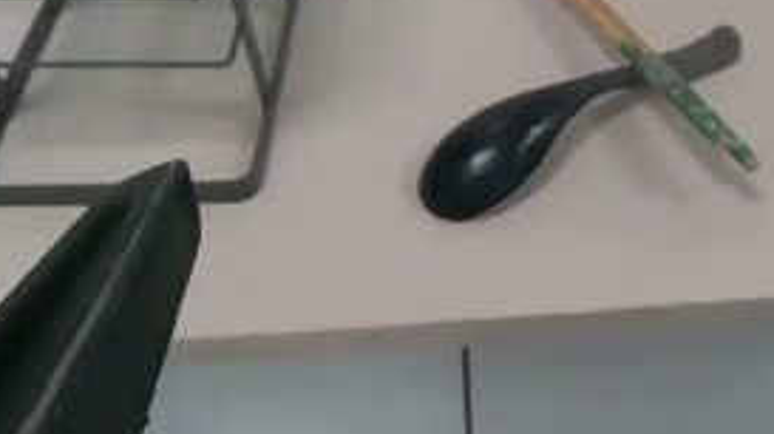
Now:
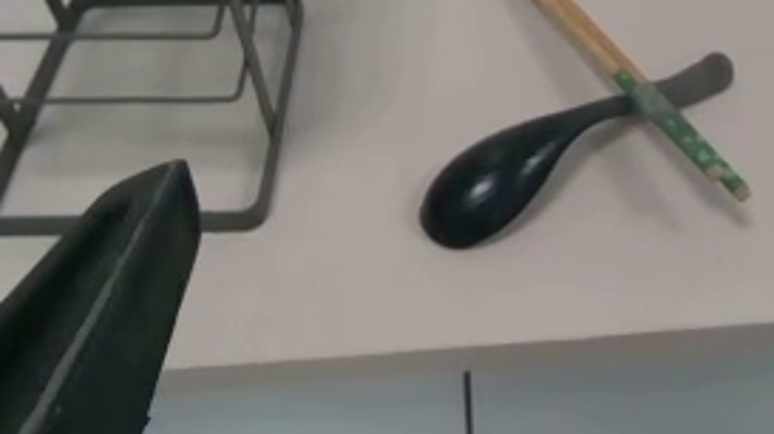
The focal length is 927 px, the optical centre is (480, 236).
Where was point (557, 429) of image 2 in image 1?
[558, 411]
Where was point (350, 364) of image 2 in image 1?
[344, 336]
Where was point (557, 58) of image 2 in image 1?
[559, 28]
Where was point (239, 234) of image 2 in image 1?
[231, 204]
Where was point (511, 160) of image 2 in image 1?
[512, 130]
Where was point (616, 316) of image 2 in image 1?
[621, 289]
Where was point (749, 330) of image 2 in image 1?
[759, 304]
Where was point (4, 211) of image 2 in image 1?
out of view
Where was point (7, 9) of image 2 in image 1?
out of view
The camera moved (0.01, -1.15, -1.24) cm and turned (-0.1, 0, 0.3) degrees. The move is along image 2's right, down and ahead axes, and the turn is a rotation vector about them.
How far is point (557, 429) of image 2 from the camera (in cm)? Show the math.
Same point in image 1: (558, 411)
Lens distortion: small
Without the rotation = (558, 411) rotated by (0.1, 0, -0.3) degrees = (559, 409)
Shift in y = 409 − 429 = -20 px
Pixels from centre = 409 − 236 = 173 px
Depth = (focal length × move down − pixels from centre × move ahead) / shift = (927 × (-1.15) − 173 × (-1.24)) / (-20) = (-1066.05 − (-214.52)) / (-20) = -851.53 / (-20) = 42.6 cm
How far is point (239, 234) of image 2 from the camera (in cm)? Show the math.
Same point in image 1: (231, 204)
Lens distortion: small
Without the rotation = (231, 204) rotated by (0.1, 0, -0.3) degrees = (231, 204)
Shift in y = 204 − 234 = -30 px
Pixels from centre = 204 − 236 = -32 px
Depth = (focal length × move down − pixels from centre × move ahead) / shift = (927 × (-1.15) − (-32) × (-1.24)) / (-30) = (-1066.05 − 39.68) / (-30) = -1105.73 / (-30) = 36.9 cm
